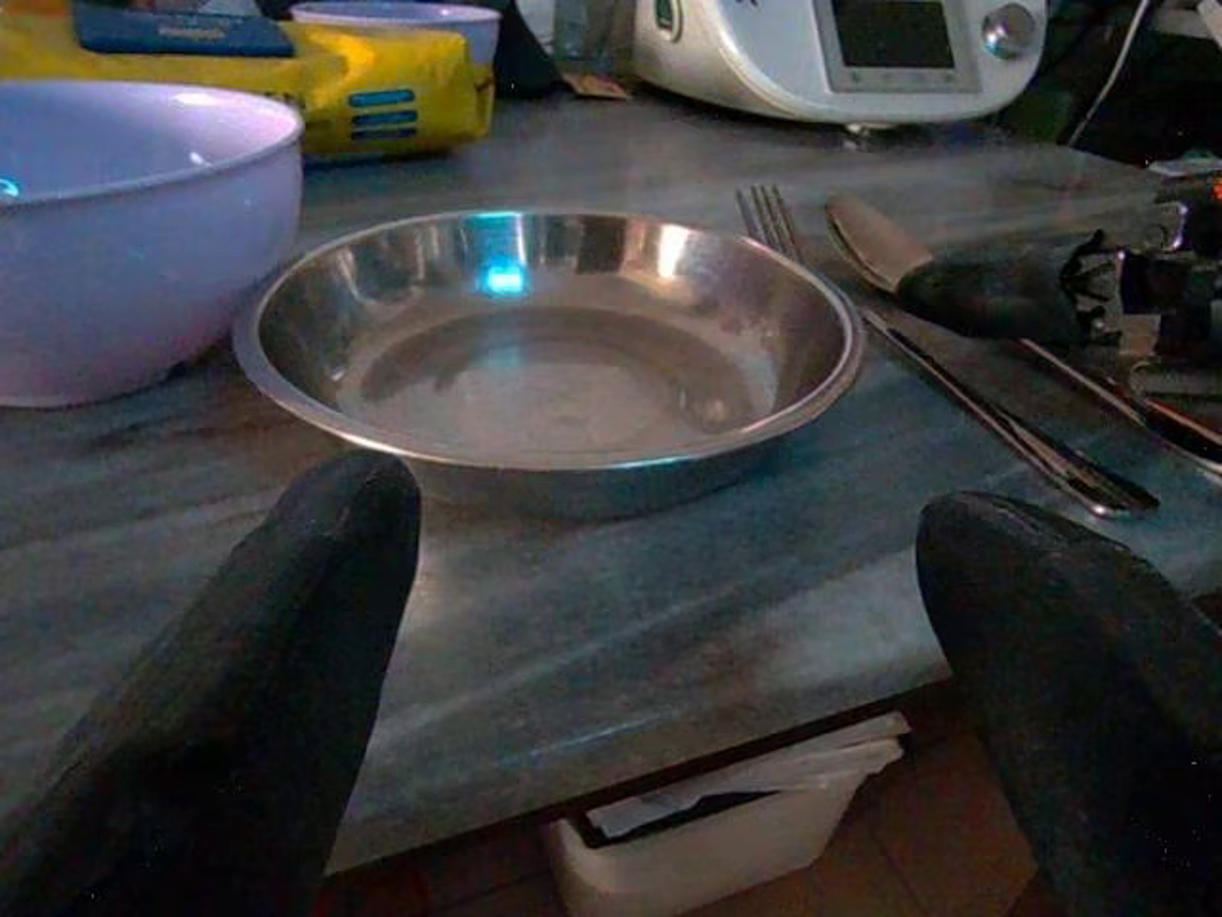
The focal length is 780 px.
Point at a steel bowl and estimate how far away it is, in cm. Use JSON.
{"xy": [556, 356], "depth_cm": 23.5}
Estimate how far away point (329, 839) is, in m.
0.074
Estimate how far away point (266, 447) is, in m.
0.190
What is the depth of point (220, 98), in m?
0.242
